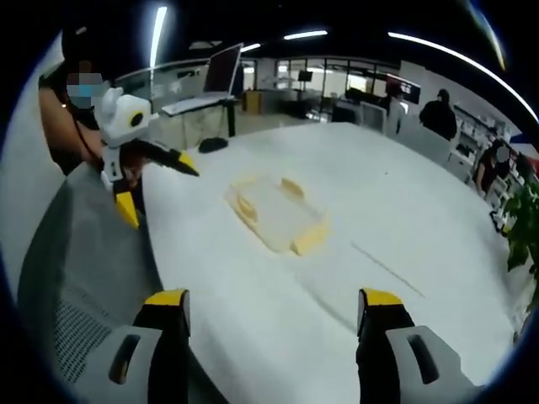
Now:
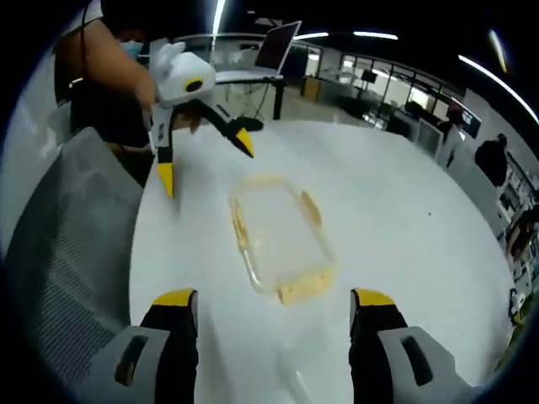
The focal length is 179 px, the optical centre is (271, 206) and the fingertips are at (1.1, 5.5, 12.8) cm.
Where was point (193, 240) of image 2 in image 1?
[208, 234]
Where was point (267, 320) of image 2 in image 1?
[292, 269]
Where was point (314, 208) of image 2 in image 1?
[295, 186]
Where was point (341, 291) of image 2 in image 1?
[337, 235]
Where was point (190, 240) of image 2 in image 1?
[206, 234]
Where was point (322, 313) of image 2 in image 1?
[330, 253]
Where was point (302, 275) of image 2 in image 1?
[304, 233]
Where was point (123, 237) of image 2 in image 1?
[139, 251]
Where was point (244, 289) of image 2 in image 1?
[263, 253]
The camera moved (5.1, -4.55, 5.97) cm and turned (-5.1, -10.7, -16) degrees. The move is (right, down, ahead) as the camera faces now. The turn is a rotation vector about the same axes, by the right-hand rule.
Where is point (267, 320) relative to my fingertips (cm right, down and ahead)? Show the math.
Match in image 1: (292, 269)
Lens distortion: too large to triangulate
Depth by eye ≈ 15.7 cm
Right of the camera ≈ -0.5 cm
Down from the camera ≈ 11.8 cm
From the fingertips = (right, down, depth) − fingertips = (-0.5, 11.8, 15.7) − (1.1, 5.5, 12.8) = (-1.6, 6.3, 2.9) cm
If I closed now, would that point be between the fingertips? no
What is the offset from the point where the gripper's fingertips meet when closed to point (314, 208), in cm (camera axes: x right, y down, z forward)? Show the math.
Match in image 1: (295, 186)
Lens distortion: small
Without the rotation = (295, 186) rotated by (5.1, 10.7, 16) degrees = (338, 181)
Parallax in y = 181 − 208 = -27 px
Pixels from centre = 181 − 206 = -25 px
Depth = (focal length × move down − pixels from centre × move ahead) / parallax = (179 × (-4.55) − (-25) × 5.97) / (-27) = (-814.45 − (-149.25)) / (-27) = -665.2 / (-27) = 24.6 cm
Right of the camera = (x − centre x) × depth / focal length = (314 − 271) × 24.6 / 179 = 5.9 cm
Down from the camera = (y − centre y) × depth / focal length = (208 − 206) × 24.6 / 179 = 0.3 cm
From the fingertips = (right, down, depth) − fingertips = (5.9, 0.3, 24.6) − (1.1, 5.5, 12.8) = (4.8, -5.2, 11.8) cm
If I closed now, would that point be between the fingertips? no
